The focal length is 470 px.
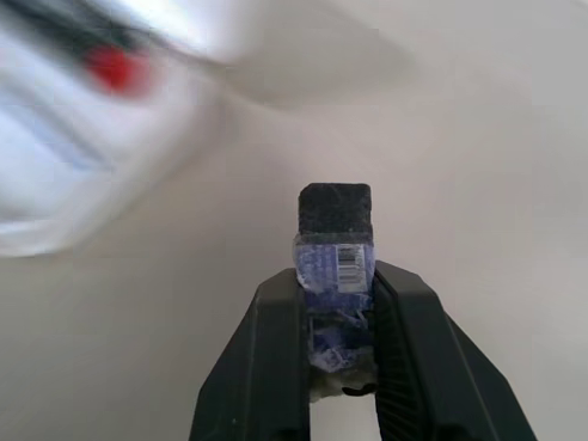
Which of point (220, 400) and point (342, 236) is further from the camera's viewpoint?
point (342, 236)

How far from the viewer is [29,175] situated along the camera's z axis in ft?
0.521

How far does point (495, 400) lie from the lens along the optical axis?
0.200 ft

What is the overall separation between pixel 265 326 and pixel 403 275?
0.095 ft

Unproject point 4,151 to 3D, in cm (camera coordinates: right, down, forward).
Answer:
(-9.9, -2.4, 16.2)

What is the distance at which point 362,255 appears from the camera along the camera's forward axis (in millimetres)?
87

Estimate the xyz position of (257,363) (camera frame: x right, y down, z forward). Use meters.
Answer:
(-0.005, 0.020, 0.064)

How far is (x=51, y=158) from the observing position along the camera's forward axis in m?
0.162

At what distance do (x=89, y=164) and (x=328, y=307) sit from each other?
0.115 m

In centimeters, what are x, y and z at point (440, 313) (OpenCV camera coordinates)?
(2.2, 1.4, 7.2)

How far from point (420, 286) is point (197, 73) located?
0.136 m

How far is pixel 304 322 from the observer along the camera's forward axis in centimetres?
7.1

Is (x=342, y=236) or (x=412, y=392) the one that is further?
(x=342, y=236)

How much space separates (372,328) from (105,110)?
13.5 centimetres

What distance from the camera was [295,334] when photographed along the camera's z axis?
6.8cm

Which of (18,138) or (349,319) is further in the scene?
(18,138)

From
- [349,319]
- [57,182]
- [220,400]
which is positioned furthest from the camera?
[57,182]

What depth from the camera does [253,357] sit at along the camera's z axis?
65mm

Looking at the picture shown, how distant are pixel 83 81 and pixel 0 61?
32 mm

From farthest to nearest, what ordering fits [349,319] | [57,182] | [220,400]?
1. [57,182]
2. [349,319]
3. [220,400]

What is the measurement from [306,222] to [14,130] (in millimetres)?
129

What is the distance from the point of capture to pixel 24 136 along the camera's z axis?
6.50 inches

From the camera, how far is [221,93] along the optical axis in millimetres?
180
